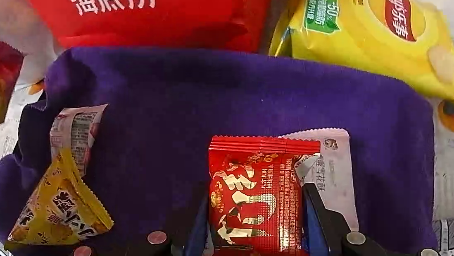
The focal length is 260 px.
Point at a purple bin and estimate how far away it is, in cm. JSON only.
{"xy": [177, 108], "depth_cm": 20.0}
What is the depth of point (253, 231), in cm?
9.5
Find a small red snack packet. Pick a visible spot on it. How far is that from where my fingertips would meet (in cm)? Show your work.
Where the fingertips would meet: at (259, 194), depth ≈ 12.9 cm
Small red snack packet: at (256, 199), depth ≈ 10.1 cm
Ahead = object depth - fingertip depth = 10.1 - 12.9 = -2.8 cm
Right of the fingertips ≈ -0.1 cm
Down from the fingertips ≈ -0.6 cm
Distance = √(ahead² + right² + down²) = √((-2.8)² + (-0.1)² + (-0.6)²) = 2.9 cm
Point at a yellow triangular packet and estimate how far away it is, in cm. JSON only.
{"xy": [58, 211], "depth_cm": 12.7}
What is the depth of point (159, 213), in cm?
16.0
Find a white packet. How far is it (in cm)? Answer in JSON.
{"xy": [334, 174], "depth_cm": 15.3}
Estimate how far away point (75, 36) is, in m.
0.20
